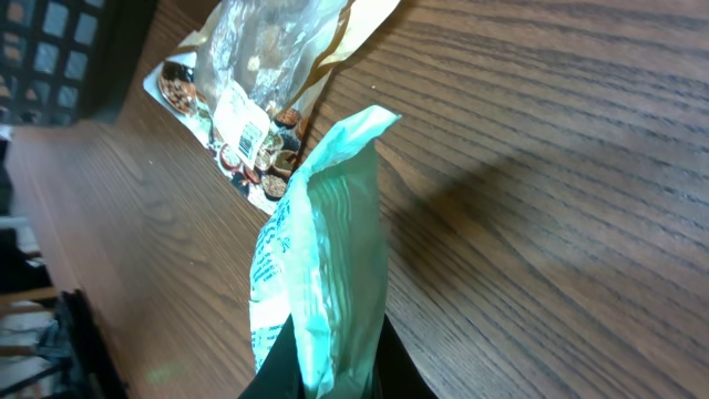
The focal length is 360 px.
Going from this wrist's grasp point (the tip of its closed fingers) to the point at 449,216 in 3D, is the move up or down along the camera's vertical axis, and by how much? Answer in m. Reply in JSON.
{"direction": "up", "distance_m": 0.025}

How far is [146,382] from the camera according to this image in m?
0.360

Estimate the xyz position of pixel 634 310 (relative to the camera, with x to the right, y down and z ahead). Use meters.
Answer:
(0.112, 0.045, 0.140)

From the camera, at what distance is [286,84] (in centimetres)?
21.8

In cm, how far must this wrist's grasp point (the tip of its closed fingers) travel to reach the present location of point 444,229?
10.5

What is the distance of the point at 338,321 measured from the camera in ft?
0.225

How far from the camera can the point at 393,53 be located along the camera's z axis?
206 millimetres

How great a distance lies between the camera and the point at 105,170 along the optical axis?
0.429m

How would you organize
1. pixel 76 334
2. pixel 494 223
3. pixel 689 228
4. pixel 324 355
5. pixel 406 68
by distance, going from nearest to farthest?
pixel 324 355 < pixel 689 228 < pixel 494 223 < pixel 406 68 < pixel 76 334

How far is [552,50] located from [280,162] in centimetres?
16.2

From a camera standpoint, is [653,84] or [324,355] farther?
[653,84]

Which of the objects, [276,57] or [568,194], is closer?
[568,194]

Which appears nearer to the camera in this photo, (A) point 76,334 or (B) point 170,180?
(B) point 170,180

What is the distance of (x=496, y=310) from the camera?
17.0 cm

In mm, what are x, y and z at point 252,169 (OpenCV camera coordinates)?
(-67, -20, 243)

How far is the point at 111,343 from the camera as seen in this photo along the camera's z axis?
409 mm

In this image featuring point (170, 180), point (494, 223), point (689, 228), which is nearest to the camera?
point (689, 228)

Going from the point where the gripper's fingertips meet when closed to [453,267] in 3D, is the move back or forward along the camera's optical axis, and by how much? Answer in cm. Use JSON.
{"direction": "forward", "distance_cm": 8.8}

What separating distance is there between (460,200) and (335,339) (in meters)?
0.131

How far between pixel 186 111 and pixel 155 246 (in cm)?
15.4

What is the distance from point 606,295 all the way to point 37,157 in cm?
76.9

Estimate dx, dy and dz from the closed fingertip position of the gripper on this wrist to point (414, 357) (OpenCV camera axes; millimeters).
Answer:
(35, 51, 99)

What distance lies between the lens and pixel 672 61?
0.136 meters

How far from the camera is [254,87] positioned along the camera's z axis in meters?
0.228

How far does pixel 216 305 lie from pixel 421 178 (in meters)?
0.207

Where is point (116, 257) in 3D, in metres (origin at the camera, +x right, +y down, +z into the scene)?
(-0.269, 0.068, 0.408)

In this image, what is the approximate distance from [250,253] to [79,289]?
35.2 cm
